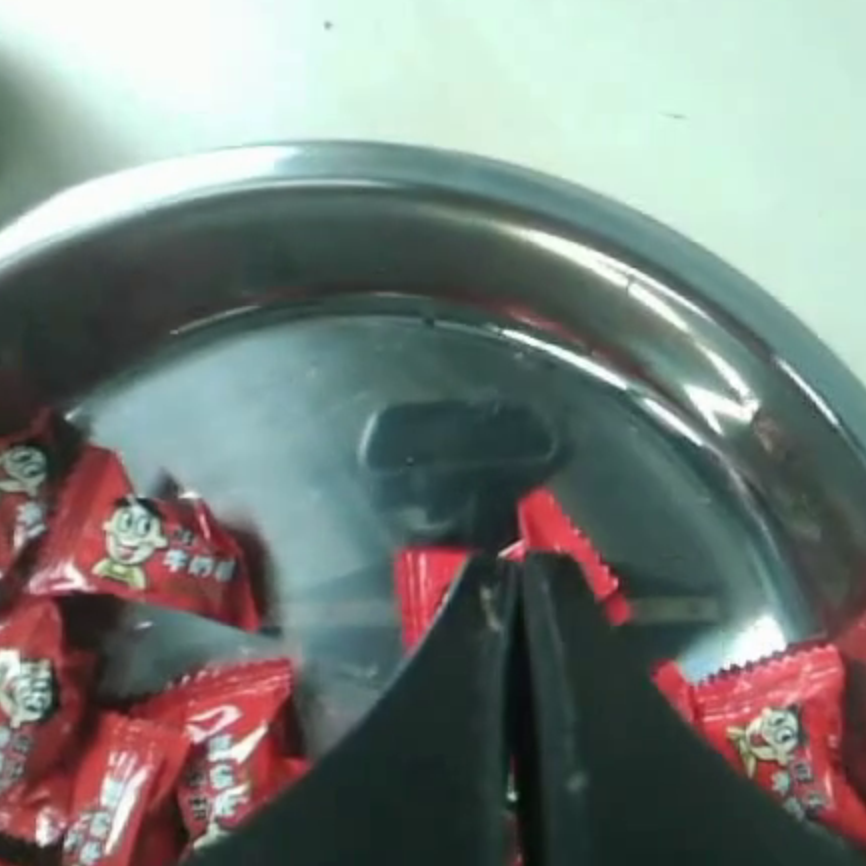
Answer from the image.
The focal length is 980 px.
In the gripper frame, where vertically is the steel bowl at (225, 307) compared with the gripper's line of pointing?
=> About 1.4 centimeters up.
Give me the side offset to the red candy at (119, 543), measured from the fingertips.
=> About 7.2 centimeters left.
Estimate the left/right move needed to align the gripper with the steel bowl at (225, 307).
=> Looks like 5.8 centimeters left.
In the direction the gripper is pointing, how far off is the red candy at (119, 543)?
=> Roughly 5.4 centimeters ahead of the tips.
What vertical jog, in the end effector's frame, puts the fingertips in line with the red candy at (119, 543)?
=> Shift 2.1 centimeters down.
